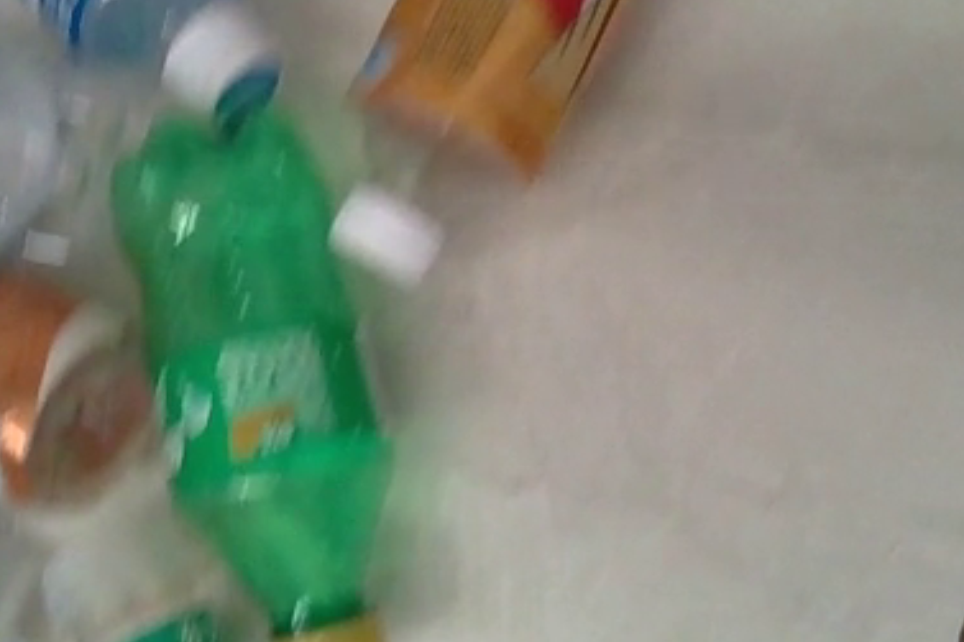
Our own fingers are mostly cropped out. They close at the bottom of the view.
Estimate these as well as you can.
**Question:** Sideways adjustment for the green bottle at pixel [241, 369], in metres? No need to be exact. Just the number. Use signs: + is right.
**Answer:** -0.05

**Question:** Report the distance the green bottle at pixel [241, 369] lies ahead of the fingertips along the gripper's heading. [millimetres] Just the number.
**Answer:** 143

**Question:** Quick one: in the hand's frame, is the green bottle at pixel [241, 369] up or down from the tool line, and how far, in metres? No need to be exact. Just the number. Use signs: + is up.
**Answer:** -0.07

